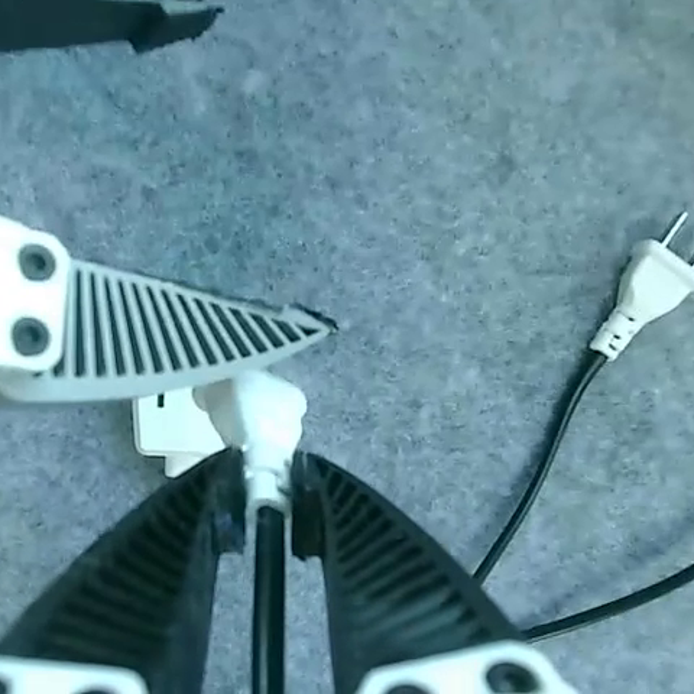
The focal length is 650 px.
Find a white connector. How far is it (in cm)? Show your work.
Location: (655, 282)
Opposite edges: (629, 263), (668, 312)
Size in the image = sqrt((668 - 629)**2 + (312 - 263)**2) = 63 px
True size ~ 2.0 cm
Depth = focal length * true size / size in the image = 650 * 2.0 / 63 = 20.6 cm
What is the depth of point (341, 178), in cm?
21.8
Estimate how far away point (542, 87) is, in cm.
22.5
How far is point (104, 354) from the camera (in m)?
0.117
